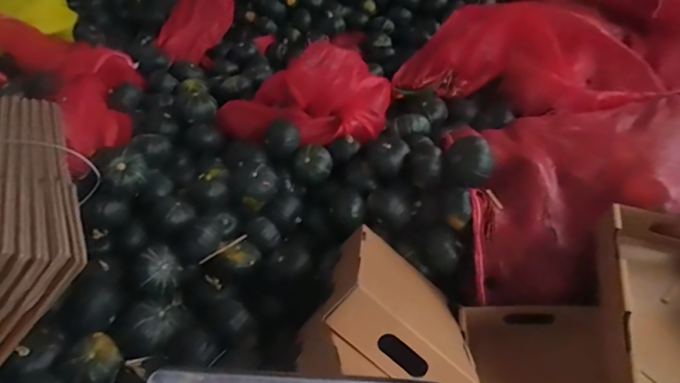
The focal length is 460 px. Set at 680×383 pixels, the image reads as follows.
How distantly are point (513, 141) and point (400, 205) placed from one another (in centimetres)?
29.1

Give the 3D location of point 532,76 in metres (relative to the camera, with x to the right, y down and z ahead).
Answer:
(0.488, -0.291, 1.157)

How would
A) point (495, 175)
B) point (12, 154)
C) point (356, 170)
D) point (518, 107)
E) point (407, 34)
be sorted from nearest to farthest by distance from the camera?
point (12, 154) → point (495, 175) → point (356, 170) → point (518, 107) → point (407, 34)

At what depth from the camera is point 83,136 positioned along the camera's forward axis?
3.670ft

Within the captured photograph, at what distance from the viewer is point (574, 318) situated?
0.712m

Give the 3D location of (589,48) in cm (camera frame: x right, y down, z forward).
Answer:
(68.8, -39.3, 125.5)

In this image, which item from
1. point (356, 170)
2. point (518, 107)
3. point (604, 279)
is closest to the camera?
point (604, 279)

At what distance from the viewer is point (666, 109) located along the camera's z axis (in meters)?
0.993

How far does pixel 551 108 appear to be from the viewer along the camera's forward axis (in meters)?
1.118

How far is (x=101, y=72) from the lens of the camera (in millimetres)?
1158

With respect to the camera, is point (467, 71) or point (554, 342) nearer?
point (554, 342)

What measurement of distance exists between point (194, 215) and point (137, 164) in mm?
153

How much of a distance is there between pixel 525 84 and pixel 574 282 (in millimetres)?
605

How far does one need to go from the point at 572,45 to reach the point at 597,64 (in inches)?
3.37

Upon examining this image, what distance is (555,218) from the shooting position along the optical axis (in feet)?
2.602

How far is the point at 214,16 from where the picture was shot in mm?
1554

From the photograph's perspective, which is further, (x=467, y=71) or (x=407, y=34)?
(x=407, y=34)

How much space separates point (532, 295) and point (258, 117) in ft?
2.546

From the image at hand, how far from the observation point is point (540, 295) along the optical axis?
2.475 feet

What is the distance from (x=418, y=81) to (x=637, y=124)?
53.1 cm

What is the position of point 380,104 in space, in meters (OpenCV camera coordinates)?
(0.096, -0.207, 1.085)

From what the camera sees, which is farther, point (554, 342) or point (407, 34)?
point (407, 34)

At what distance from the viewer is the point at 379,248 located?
0.794 meters
